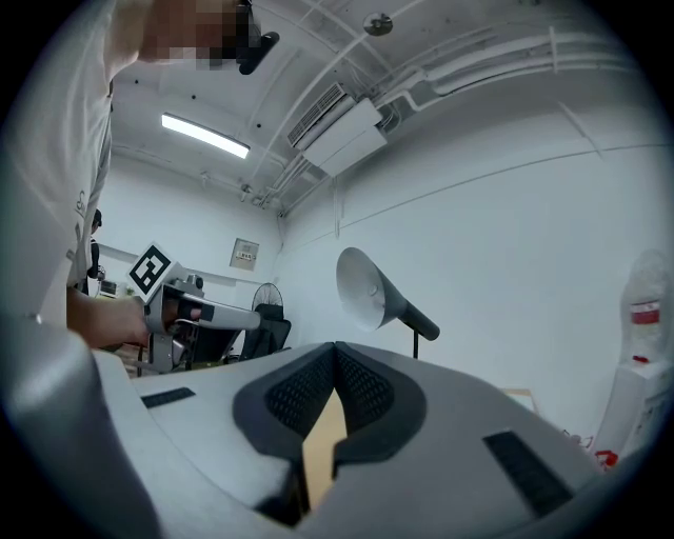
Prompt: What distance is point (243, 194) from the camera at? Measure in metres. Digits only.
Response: 2.59

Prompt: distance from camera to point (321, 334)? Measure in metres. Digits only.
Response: 1.72

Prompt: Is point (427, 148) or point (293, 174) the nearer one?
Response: point (427, 148)

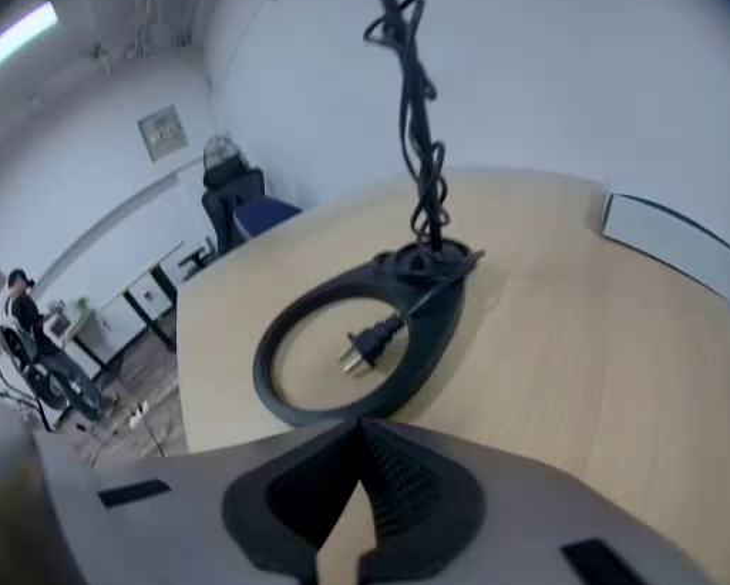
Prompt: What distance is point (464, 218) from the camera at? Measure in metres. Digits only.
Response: 0.32

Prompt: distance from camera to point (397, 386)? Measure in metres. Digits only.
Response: 0.12

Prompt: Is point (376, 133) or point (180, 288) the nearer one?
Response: point (180, 288)

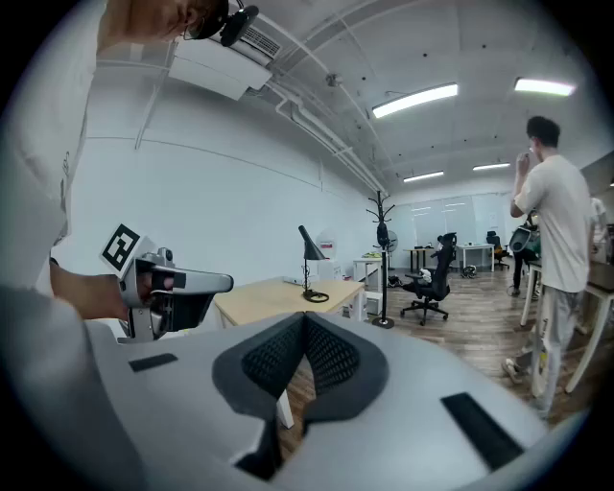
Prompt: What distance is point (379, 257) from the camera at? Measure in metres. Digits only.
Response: 2.75

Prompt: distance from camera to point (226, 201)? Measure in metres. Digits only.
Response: 1.34

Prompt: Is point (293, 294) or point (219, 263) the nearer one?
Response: point (293, 294)

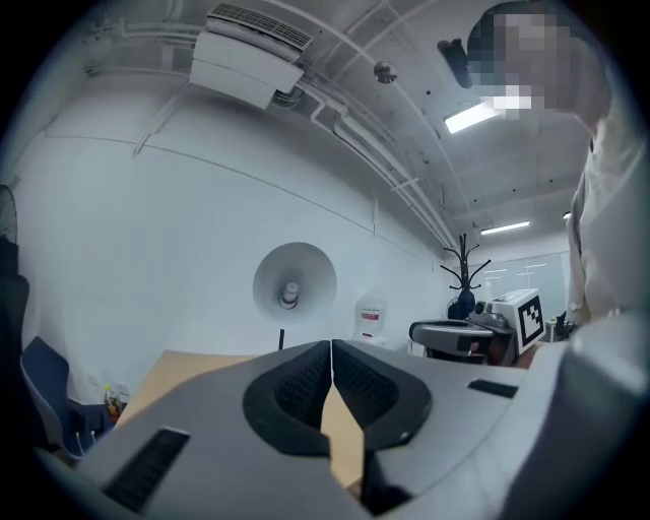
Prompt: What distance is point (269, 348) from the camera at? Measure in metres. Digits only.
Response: 1.05

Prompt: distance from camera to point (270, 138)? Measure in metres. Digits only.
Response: 1.25

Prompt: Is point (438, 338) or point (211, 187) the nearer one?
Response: point (438, 338)

